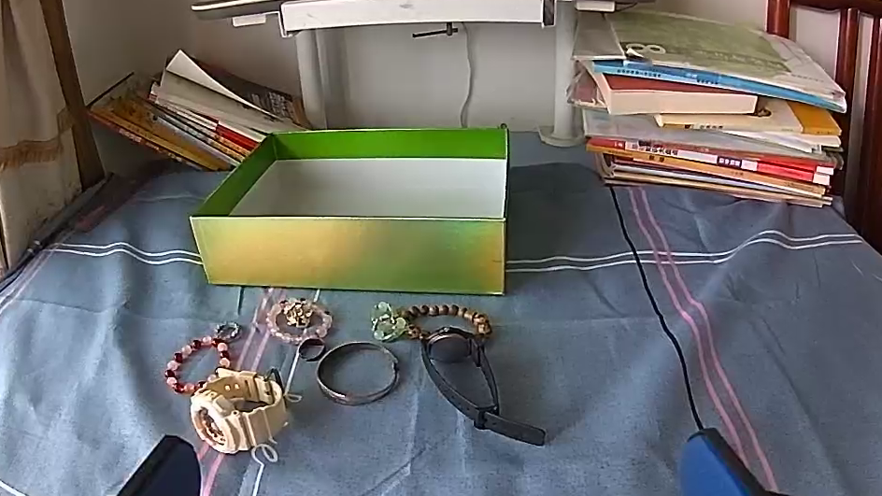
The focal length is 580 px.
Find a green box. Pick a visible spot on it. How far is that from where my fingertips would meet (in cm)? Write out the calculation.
Where the fingertips would meet: pixel (447, 431), depth ≈ 12.9 cm
Green box: pixel (401, 182), depth ≈ 62.0 cm
Forward = object depth - fingertip depth = 62.0 - 12.9 = 49.1 cm
Right of the fingertips ≈ -4.6 cm
Down from the fingertips ≈ -13.5 cm
Straight-line distance = √(forward² + right² + down²) = √(49.1² + (-4.6)² + (-13.5)²) = 51.1 cm
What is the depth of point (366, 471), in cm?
33.8
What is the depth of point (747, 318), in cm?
43.3
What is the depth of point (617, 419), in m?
0.360
